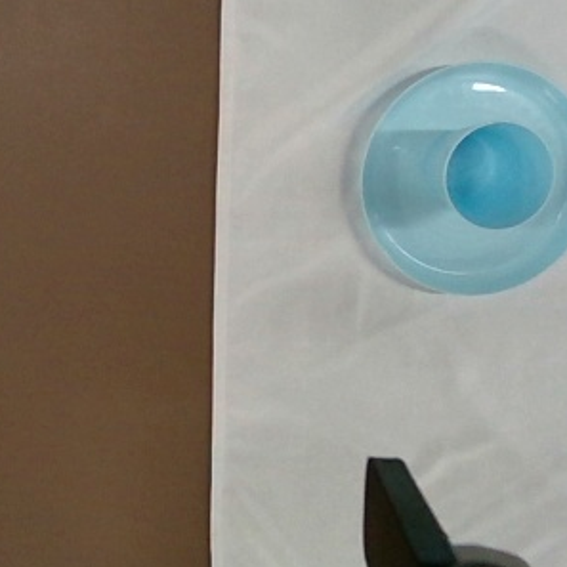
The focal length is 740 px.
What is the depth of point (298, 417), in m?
0.630
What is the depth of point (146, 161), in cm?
59.5
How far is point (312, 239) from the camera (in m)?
0.603
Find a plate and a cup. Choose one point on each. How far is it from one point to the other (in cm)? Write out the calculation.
Plate: pixel (413, 235), depth: about 59.6 cm
Cup: pixel (497, 176), depth: about 58.4 cm
Difference in the image plane: about 7.9 cm
Depth difference = 59.6 - 58.4 = 1.2 cm
Total distance = sqrt(difference in the image plane^2 + depth difference^2) = sqrt(7.9^2 + 1.2^2) = 8.0 cm
